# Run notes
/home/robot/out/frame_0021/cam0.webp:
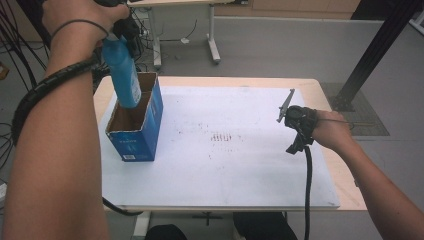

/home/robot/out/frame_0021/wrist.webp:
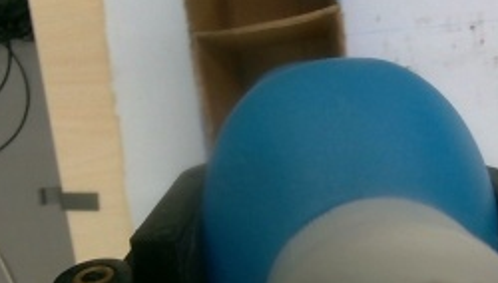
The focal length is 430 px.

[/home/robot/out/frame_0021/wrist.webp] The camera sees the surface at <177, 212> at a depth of 8.4 cm.
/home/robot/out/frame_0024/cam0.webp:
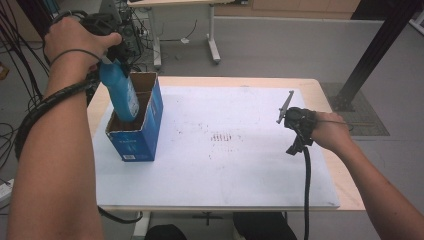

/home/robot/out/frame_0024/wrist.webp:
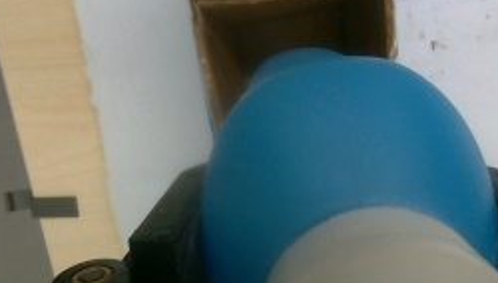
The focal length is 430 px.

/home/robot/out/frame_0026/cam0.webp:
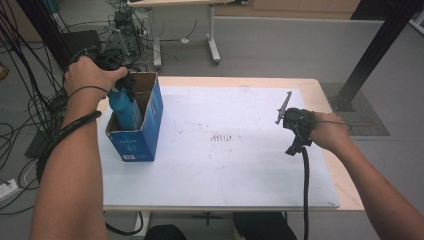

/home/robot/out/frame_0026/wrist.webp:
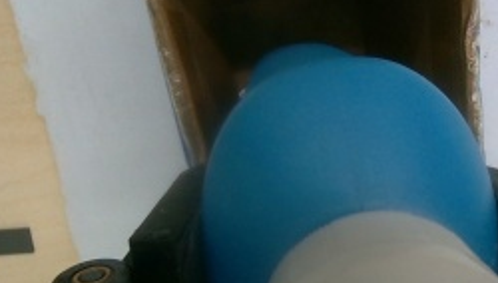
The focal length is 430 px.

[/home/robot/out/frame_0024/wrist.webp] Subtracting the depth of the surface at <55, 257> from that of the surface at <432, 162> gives -39.0 cm.
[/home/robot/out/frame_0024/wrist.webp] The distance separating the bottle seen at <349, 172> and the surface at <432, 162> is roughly 1.6 cm.
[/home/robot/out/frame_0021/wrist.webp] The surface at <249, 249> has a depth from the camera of 7.5 cm.
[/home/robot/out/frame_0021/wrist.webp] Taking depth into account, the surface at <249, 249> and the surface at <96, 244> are 49.5 cm apart.
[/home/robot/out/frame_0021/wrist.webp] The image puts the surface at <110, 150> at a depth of 50.6 cm.
